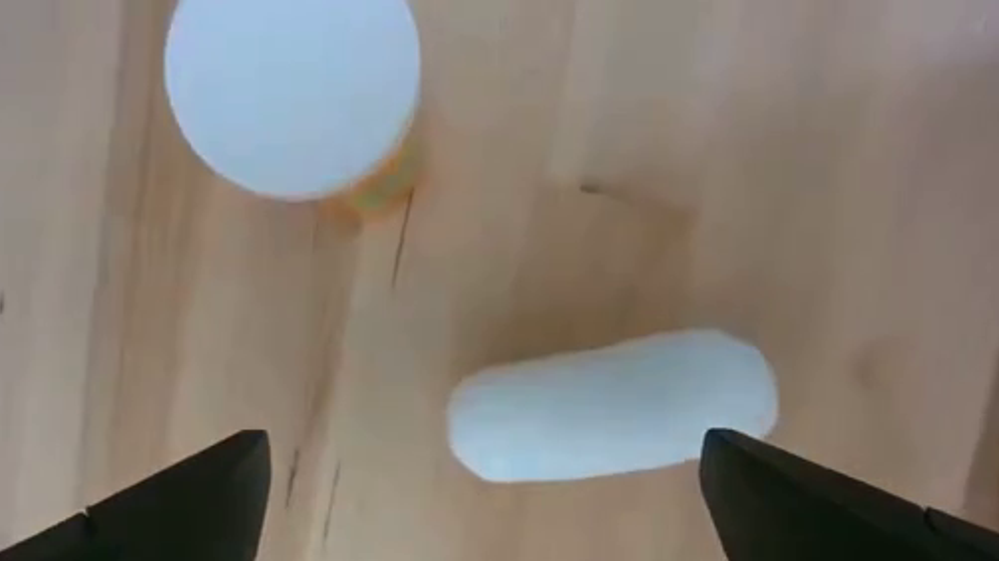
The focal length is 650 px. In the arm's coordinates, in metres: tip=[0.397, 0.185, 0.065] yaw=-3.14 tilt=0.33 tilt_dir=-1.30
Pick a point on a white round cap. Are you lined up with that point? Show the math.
White round cap: at (293, 90)
Where the gripper would land: (506, 413)
Gap right in the image ≈ -0.045 m
Gap up in the image ≈ 0.074 m
Image right, in the arm's axes = (cos(yaw), sin(yaw)) = (cos(-3.14), sin(-3.14)) = (-1.000, -0.002)
Image up, in the arm's axes = (-sin(yaw), cos(yaw)) = (0.002, -1.000)
Move = gap right · image right + gap up · image up = -0.045 · (-1.000, -0.002) + 0.074 · (0.002, -1.000) = (0.045, -0.074) m
Target = tip + move = (0.397, 0.185) + (0.045, -0.074) = (0.442, 0.111) m
Distance to move = √(0.045² + (-0.074)²) = 0.087 m
Lined up (within 0.02 m)? 0.087 ≥ 0.02, so no
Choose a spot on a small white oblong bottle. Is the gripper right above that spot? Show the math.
Small white oblong bottle: at (609, 406)
Where the gripper would land: (506, 413)
Gap right in the image ≈ 0.030 m
Gap up in the image ≈ 0.003 m
Image right, in the arm's axes = (cos(yaw), sin(yaw)) = (cos(-3.14), sin(-3.14)) = (-1.000, -0.002)
Image up, in the arm's axes = (-sin(yaw), cos(yaw)) = (0.002, -1.000)
Move = gap right · image right + gap up · image up = 0.030 · (-1.000, -0.002) + 0.003 · (0.002, -1.000) = (-0.030, -0.003) m
Target = tip + move = (0.397, 0.185) + (-0.030, -0.003) = (0.367, 0.182) m
Distance to move = √((-0.030)² + (-0.003)²) = 0.030 m
Lined up (within 0.02 m)? 0.030 ≥ 0.02, so no
